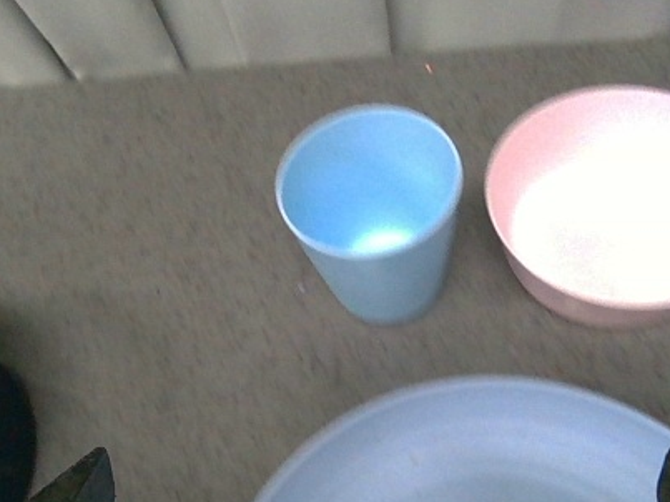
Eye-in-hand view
### Determine whether the blue cup at pixel (369, 183) is narrower than 11 cm.
yes

### For this image, determine the depth of the pink bowl. Use centimetres. Tell me briefly.
About 33.2 cm from the camera.

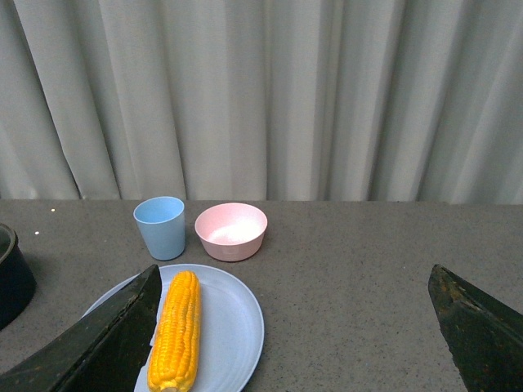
### Determine whether the pink bowl is narrower than 20 cm.
yes

### For this image, determine the depth of the pink bowl. Use centimetres. Tell me briefly.
About 59.1 cm from the camera.

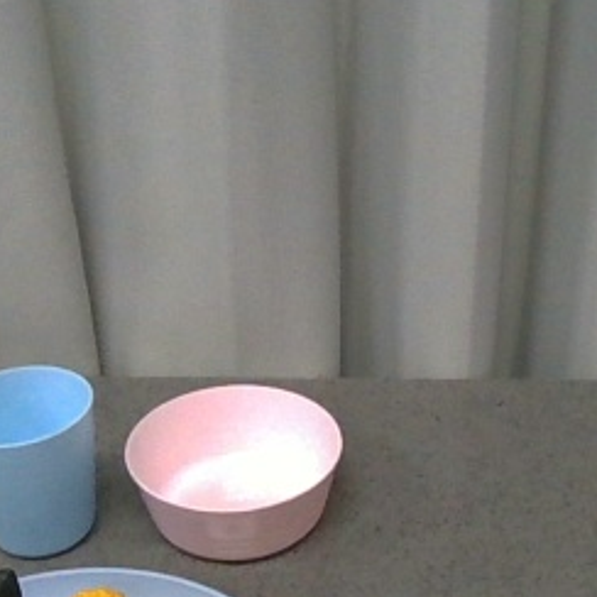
### For this image, determine the depth of the pink bowl. Use centimetres. Tell me briefly.
About 59.1 cm from the camera.

